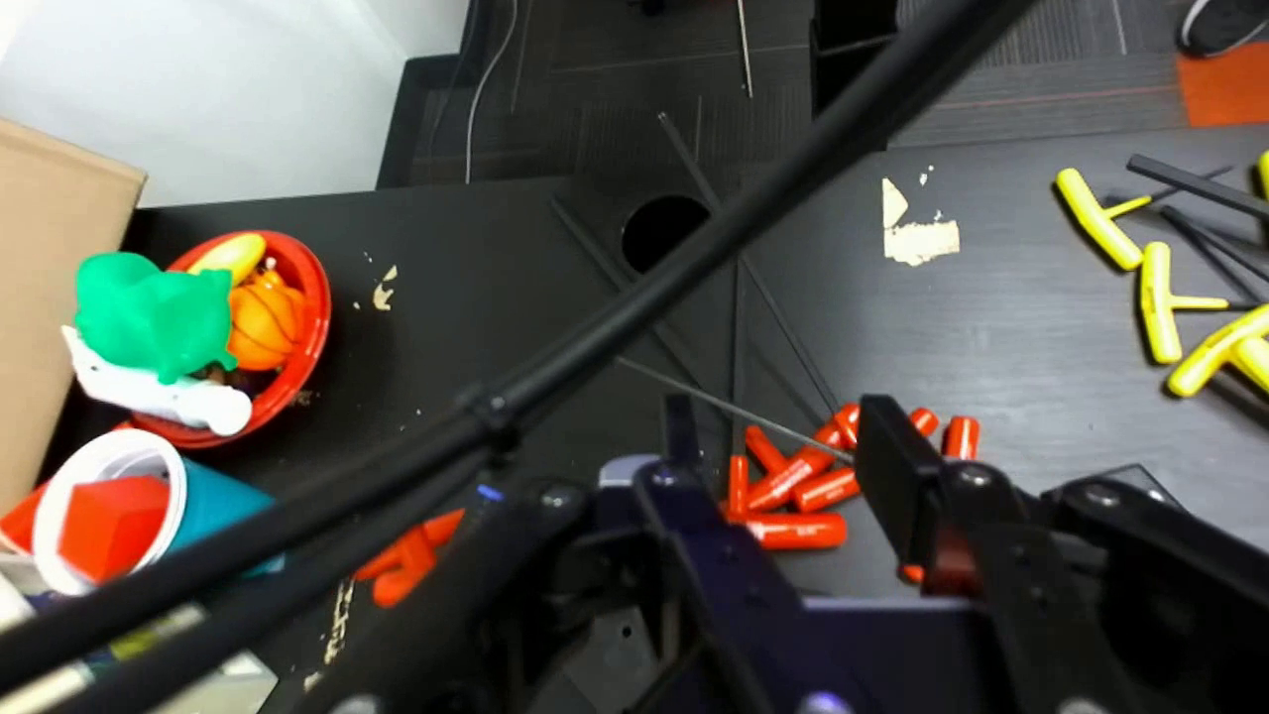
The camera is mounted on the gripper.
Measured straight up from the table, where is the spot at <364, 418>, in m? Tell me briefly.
Its height is 0.000 m.

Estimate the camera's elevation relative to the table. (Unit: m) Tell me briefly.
The camera is at 0.476 m.

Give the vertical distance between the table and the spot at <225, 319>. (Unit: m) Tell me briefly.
It's 0.096 m up.

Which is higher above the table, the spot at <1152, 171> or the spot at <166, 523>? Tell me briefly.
The spot at <166, 523> is higher.

